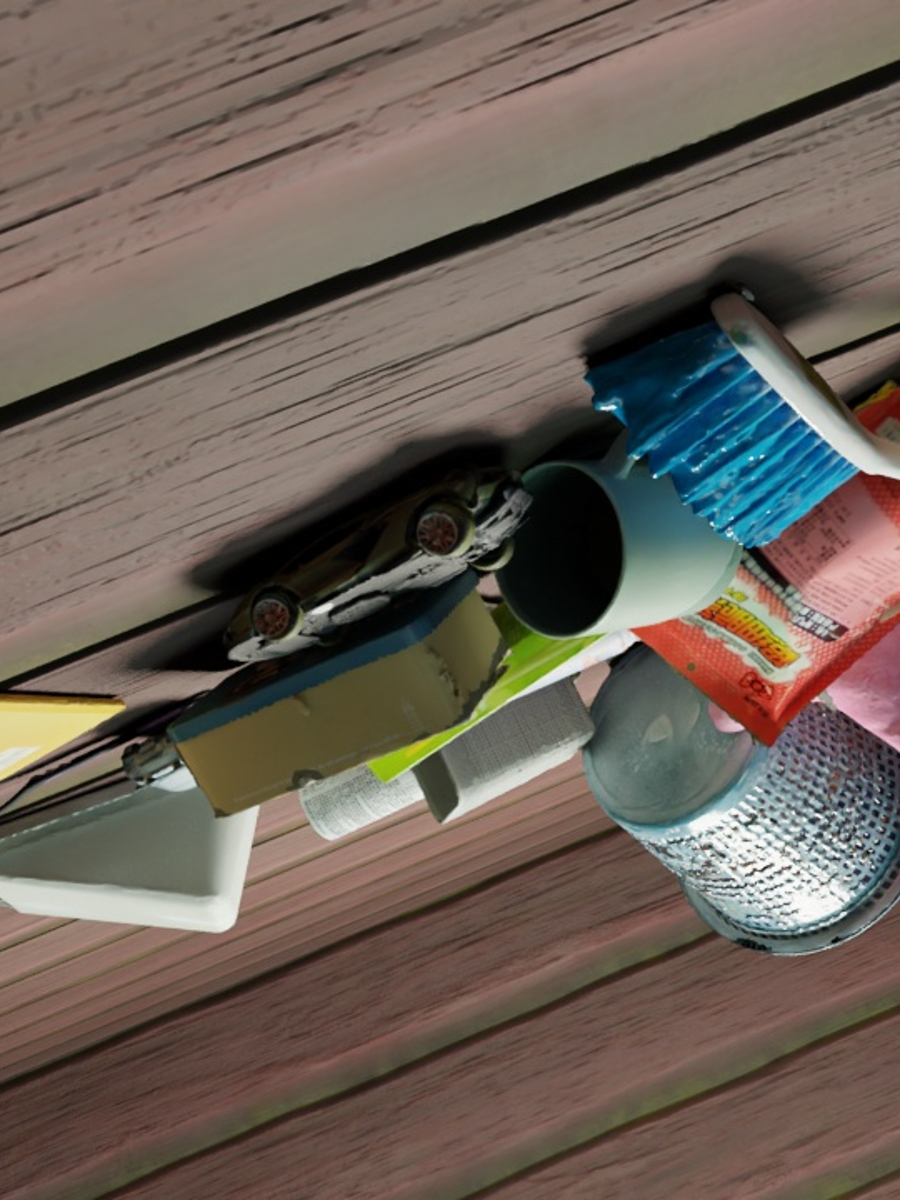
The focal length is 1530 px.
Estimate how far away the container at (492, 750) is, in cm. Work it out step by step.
Endpoints: (422, 792), (586, 707)
Real span ≈ 13.0 cm
Span in pixels = √((586 − 422)² + (792 − 707)²) = 185 px
Depth = focal length × real span ÷ span in pixels = 1530 × 13.0 ÷ 185 = 107.5 cm
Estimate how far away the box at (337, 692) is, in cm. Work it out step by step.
Endpoints: (186, 768), (499, 628)
Real span ≈ 17.3 cm
Span in pixels = √((499 − 186)² + (768 − 628)²) = 343 px
Depth = focal length × real span ÷ span in pixels = 1530 × 17.3 ÷ 343 = 77.2 cm
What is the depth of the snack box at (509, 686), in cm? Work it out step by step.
Endpoints: (368, 768), (598, 638)
Real span ≈ 14.5 cm
Span in pixels = √((598 − 368)² + (768 − 638)²) = 264 px
Depth = focal length × real span ÷ span in pixels = 1530 × 14.5 ÷ 264 = 84.0 cm
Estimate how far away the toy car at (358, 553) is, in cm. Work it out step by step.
Endpoints: (225, 634), (532, 498)
Real span ≈ 15.1 cm
Span in pixels = √((532 − 225)² + (634 − 498)²) = 336 px
Depth = focal length × real span ÷ span in pixels = 1530 × 15.1 ÷ 336 = 68.8 cm
